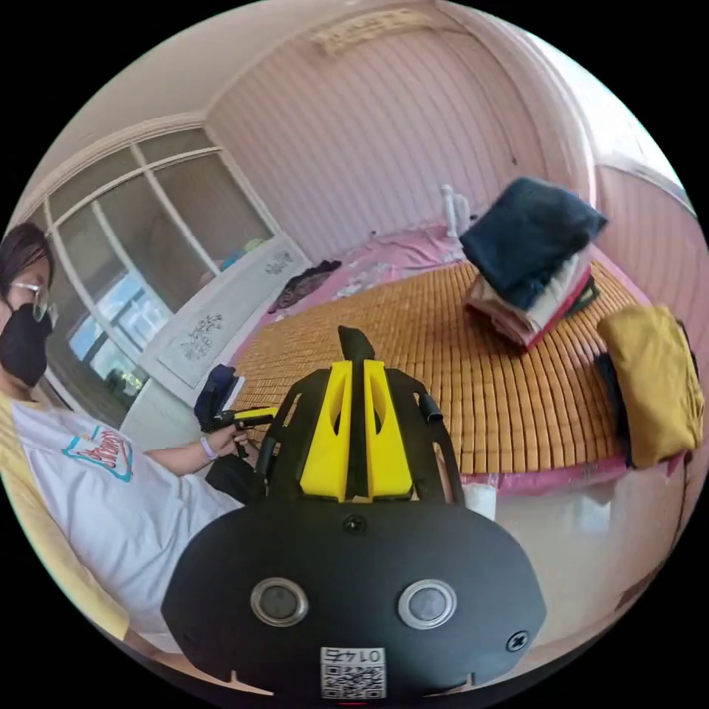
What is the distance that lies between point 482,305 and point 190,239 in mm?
2081

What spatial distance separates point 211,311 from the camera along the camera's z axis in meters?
1.344

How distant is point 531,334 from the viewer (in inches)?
13.35

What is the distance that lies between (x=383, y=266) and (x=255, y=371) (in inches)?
37.82

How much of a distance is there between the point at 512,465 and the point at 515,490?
70mm

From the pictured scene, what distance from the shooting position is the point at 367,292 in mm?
1009

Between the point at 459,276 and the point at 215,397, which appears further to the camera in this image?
the point at 215,397

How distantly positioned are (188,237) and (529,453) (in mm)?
2302

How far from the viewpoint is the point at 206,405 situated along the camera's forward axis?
2.975ft

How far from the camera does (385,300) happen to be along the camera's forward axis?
86.4cm

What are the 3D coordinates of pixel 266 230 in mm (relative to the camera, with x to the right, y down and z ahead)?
(-1005, -1484, 1928)

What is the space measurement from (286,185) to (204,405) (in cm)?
214.1

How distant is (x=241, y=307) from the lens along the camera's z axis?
1.552 meters

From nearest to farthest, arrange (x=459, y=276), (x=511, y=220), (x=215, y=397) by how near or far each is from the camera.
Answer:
(x=511, y=220) < (x=459, y=276) < (x=215, y=397)

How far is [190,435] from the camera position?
117.7 centimetres

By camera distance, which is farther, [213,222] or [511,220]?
[213,222]

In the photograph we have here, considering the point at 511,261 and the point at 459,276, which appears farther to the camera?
the point at 459,276

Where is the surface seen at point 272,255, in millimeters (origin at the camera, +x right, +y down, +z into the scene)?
(-848, -1094, 1842)

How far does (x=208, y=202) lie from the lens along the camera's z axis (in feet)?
4.548

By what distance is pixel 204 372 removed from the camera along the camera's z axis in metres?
1.263

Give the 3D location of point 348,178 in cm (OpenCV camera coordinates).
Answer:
(-6.9, -167.3, 144.0)

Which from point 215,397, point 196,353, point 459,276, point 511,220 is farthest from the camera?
point 196,353

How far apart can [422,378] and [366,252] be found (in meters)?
1.415
